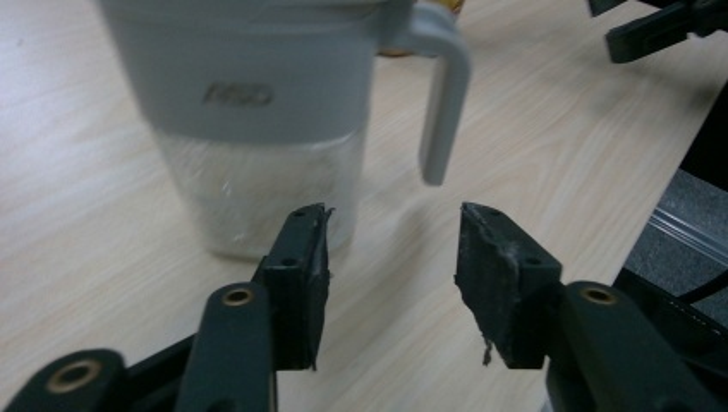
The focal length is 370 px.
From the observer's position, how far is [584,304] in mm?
65

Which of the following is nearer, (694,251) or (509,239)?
(509,239)

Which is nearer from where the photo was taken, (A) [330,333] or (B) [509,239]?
(B) [509,239]

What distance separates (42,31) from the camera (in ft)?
0.837

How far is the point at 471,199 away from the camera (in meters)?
0.194

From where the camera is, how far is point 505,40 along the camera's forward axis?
317 mm

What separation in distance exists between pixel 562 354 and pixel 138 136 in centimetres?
21.7

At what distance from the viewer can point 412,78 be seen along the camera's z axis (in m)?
0.264

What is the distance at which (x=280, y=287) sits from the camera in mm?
74

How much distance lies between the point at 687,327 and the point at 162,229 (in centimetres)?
44.5

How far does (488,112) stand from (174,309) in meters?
0.213

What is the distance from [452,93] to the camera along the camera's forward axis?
123 millimetres

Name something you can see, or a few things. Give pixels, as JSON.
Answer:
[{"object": "jug", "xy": [258, 112]}]

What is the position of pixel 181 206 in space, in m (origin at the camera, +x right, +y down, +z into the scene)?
(-0.086, 0.000, 0.175)

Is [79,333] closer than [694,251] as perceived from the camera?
Yes

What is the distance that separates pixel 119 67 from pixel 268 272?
239 mm

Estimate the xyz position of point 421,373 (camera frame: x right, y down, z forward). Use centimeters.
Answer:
(2.1, 6.2, 13.8)

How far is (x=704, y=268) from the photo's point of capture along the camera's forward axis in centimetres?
99.8
